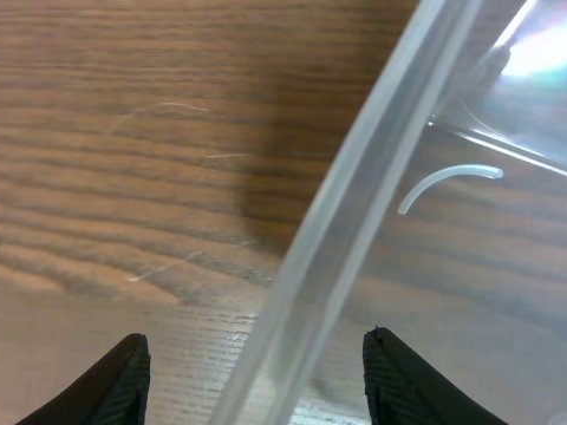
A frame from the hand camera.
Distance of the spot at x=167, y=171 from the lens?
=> 17.8 centimetres
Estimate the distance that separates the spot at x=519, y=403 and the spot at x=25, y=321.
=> 23.3 centimetres
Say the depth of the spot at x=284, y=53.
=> 17.0 centimetres
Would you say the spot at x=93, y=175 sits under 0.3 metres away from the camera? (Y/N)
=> Y
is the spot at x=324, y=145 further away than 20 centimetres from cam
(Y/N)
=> N
